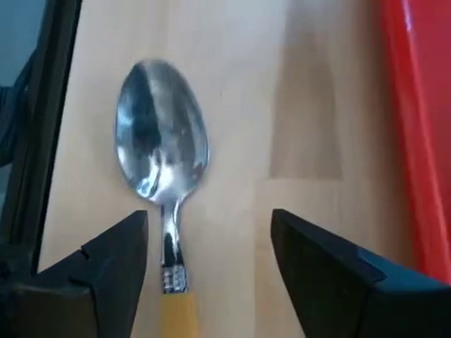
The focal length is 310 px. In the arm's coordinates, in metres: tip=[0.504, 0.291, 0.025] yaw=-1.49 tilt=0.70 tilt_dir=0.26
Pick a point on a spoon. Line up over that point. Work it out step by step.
Spoon: at (162, 145)
Going straight down, the gripper lands at: (217, 230)
Error right in the picture ~ -0.023 m
Error up in the picture ~ 0.037 m
Picture right, in the arm's axes = (cos(yaw), sin(yaw)) = (cos(-1.49), sin(-1.49)) = (0.081, -0.997)
Picture up, in the arm's axes = (-sin(yaw), cos(yaw)) = (0.997, 0.081)
Move = error right * picture right + error up * picture up = -0.023 * (0.081, -0.997) + 0.037 * (0.997, 0.081) = (0.035, 0.026) m
Target = tip + move = (0.504, 0.291) + (0.035, 0.026) = (0.539, 0.317) m
Distance to move = sqrt(0.035**2 + 0.026**2) = 0.044 m
Lined up before moving (within 0.02 m)? 0.044 >= 0.02, so no
